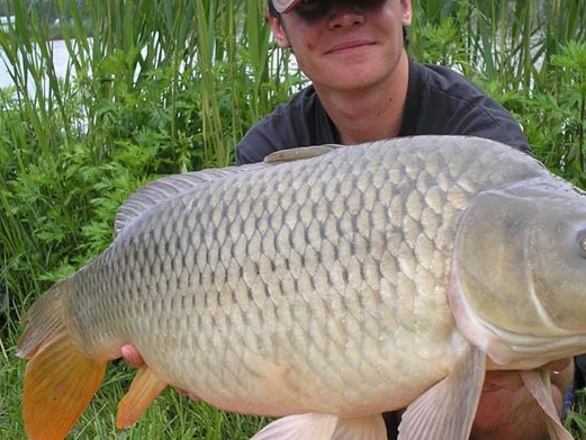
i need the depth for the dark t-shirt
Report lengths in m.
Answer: approximately 2.06 m
